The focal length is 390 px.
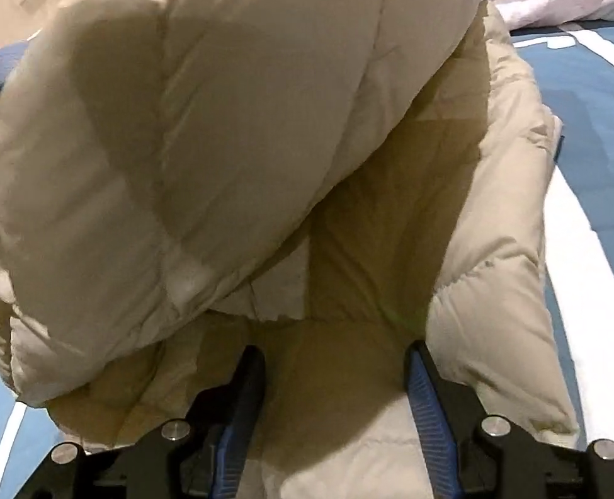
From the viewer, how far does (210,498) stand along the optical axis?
61 mm

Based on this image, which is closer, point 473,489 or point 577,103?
point 473,489

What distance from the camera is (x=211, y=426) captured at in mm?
81

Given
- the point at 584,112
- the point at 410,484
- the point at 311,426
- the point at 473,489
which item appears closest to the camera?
the point at 473,489

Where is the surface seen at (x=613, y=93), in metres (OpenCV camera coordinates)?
(0.221, -0.117, 0.200)

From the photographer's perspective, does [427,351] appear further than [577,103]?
No

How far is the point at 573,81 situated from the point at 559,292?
0.685 ft

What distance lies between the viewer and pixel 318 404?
0.118 meters

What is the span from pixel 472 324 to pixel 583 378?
0.058m

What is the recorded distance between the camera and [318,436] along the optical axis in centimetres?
11.1

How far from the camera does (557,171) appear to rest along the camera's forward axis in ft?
0.582

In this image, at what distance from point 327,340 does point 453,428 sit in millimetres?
64

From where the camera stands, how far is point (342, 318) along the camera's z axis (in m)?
0.134

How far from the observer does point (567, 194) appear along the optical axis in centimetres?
16.4

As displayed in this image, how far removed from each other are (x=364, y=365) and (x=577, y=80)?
0.279 m

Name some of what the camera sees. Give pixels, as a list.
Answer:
- jacket [223, 112]

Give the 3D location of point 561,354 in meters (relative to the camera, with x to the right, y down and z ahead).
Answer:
(0.093, 0.039, 0.117)

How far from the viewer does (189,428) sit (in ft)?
0.251
